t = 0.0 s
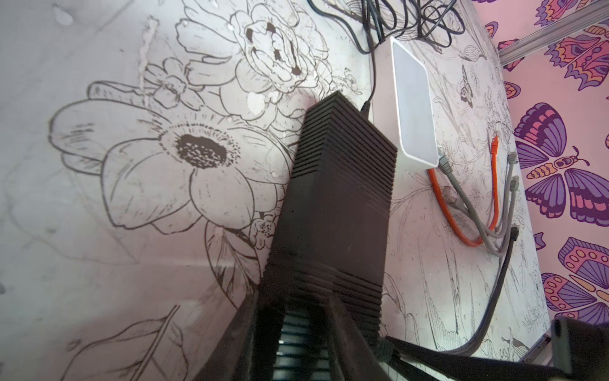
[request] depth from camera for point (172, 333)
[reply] 8.5 centimetres or so.
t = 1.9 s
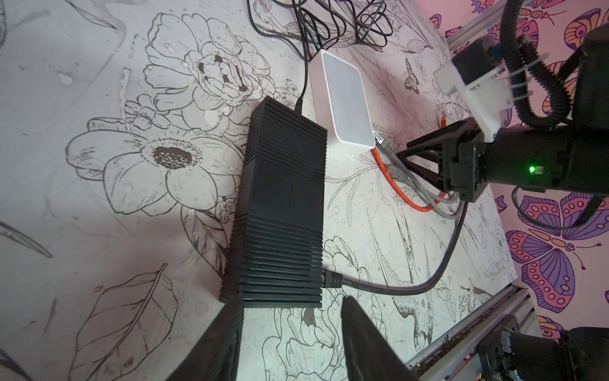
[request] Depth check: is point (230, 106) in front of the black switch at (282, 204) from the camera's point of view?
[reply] nope
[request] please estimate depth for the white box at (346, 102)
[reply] The depth is 23.8 centimetres.
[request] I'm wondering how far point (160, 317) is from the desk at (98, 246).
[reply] Looks like 4.9 centimetres.
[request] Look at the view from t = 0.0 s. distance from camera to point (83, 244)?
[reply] It's 7.5 centimetres away.
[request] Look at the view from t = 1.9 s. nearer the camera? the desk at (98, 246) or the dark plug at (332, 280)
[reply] Should be the desk.
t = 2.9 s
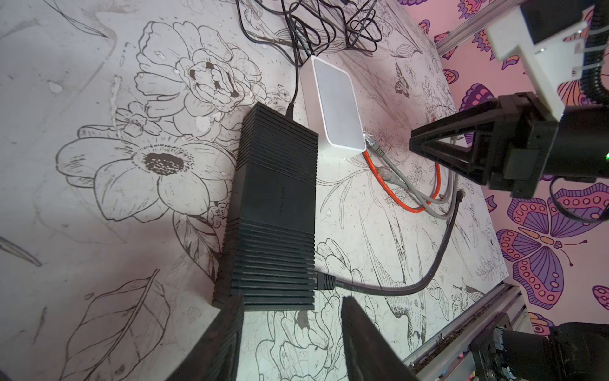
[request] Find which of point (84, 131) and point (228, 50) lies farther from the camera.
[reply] Point (228, 50) lies farther out.
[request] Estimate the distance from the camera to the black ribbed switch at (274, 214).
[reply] I'd say 15.4 centimetres.
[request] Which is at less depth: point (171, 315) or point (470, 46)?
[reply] Point (171, 315) is the nearer one.
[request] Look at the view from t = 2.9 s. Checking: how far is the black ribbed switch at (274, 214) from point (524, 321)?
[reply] It comes to 72.8 centimetres.
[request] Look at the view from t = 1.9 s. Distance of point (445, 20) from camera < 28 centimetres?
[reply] nope
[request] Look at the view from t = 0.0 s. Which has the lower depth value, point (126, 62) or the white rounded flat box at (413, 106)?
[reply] Should be point (126, 62).
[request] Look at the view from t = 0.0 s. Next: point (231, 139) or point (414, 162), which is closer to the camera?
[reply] Closer: point (231, 139)
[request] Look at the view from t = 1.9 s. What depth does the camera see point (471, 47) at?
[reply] Looks like 20.5 centimetres.
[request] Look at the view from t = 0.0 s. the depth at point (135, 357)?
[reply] The depth is 7.8 centimetres.
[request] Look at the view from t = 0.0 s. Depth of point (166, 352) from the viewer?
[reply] Approximately 8.4 centimetres.
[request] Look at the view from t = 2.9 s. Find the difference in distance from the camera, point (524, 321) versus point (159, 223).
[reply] Around 37.7 centimetres deeper.
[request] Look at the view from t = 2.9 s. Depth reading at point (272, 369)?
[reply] Maybe 15.2 centimetres.
